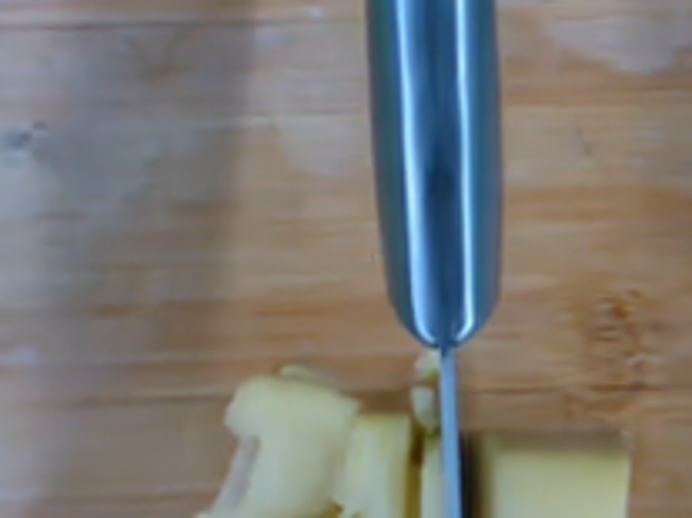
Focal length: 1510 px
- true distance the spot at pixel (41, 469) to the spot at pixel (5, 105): 3 in
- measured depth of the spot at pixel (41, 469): 12 in
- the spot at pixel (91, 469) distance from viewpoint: 12 in
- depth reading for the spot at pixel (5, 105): 13 in
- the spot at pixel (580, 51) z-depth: 12 in
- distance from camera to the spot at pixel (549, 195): 12 in
